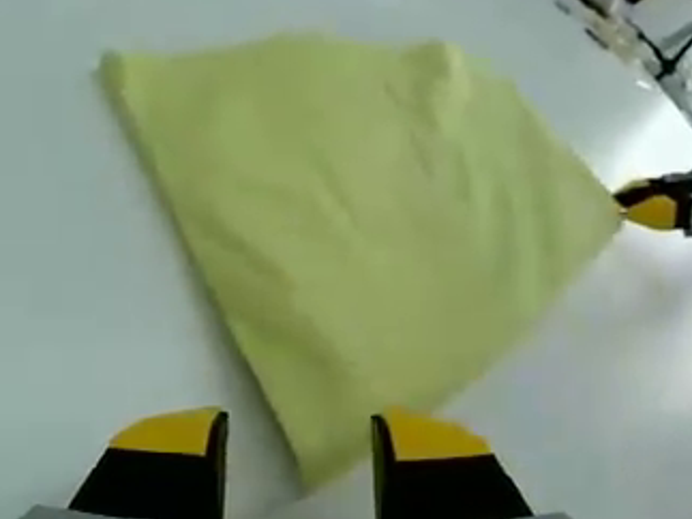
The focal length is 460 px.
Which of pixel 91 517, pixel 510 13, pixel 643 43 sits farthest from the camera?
pixel 643 43

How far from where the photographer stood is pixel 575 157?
0.401 m

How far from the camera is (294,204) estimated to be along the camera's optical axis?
0.649 ft

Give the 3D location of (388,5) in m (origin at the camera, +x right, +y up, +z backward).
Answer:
(0.044, 0.236, -0.378)

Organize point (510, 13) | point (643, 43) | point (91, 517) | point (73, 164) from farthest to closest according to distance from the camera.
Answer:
point (643, 43) → point (510, 13) → point (73, 164) → point (91, 517)

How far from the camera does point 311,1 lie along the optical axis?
1.030 ft

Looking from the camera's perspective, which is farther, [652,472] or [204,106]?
[652,472]

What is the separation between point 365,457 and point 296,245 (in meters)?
0.089

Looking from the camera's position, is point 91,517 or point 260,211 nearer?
point 91,517

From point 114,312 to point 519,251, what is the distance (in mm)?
226

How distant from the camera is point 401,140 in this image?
261 mm

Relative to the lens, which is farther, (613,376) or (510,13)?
(510,13)

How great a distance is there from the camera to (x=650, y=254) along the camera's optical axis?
40.4 cm

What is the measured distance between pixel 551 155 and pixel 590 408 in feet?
0.741

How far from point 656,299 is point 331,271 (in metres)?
0.350

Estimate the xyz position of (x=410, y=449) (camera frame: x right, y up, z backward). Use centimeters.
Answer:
(1.4, -4.0, -9.0)

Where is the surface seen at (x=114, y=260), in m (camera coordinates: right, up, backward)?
(-0.083, -0.002, -0.149)

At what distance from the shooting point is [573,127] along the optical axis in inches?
17.99

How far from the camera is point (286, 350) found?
0.160m

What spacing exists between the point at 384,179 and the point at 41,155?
0.545ft

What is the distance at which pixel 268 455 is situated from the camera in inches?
5.65

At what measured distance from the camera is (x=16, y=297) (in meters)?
0.124

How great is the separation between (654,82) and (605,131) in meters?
1.297
